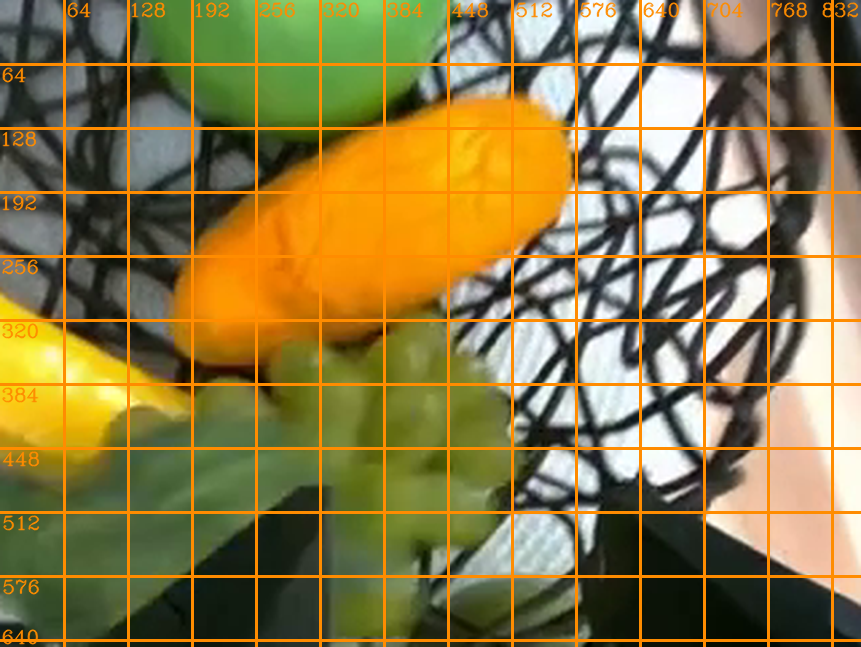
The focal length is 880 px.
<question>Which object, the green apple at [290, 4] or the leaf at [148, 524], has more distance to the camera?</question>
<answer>The green apple is further.</answer>
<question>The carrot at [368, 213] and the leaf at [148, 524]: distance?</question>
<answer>3.5 inches or so.</answer>
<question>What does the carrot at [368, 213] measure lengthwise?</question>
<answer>4.4 inches or so.</answer>
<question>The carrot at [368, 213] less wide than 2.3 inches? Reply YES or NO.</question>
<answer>YES</answer>
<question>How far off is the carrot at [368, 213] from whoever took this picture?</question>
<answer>Its depth is about 8.2 inches.</answer>
